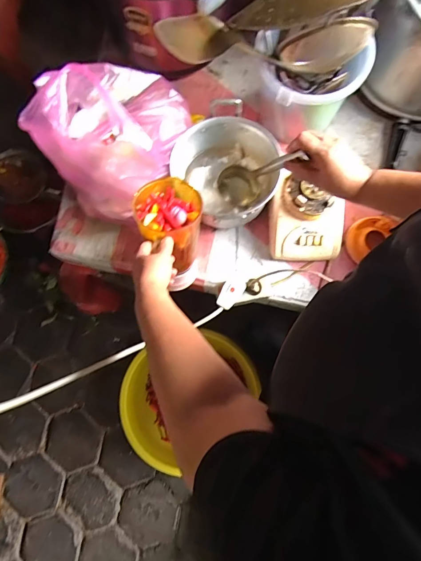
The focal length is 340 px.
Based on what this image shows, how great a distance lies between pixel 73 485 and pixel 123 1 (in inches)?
54.75

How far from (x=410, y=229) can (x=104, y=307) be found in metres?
1.043

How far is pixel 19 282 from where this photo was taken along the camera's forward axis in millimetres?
1296

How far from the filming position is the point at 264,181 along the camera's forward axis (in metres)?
0.760

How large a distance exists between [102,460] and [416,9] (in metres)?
1.475

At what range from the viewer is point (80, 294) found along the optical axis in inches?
43.28

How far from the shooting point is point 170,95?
2.371ft

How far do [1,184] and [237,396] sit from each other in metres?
1.334

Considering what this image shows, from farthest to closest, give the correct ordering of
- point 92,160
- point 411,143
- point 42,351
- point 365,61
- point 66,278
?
point 42,351
point 66,278
point 411,143
point 365,61
point 92,160

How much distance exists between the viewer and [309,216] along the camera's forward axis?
693 mm

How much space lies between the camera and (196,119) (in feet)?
2.644

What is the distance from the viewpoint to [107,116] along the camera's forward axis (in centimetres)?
54.8

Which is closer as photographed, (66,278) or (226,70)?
(226,70)

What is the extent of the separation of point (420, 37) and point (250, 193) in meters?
0.418

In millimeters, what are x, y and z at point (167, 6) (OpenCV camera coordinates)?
(-81, -515, 638)

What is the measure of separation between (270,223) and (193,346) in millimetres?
454

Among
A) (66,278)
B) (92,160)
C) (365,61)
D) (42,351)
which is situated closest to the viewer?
(92,160)

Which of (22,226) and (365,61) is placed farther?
(22,226)

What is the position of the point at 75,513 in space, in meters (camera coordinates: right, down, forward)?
(-0.463, 0.801, 1.168)

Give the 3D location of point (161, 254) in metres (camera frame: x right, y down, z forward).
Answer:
(-0.071, -0.039, 0.499)

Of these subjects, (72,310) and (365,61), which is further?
(72,310)

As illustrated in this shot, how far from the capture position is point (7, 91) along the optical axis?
5.056 feet

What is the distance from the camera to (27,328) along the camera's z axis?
124.7 centimetres
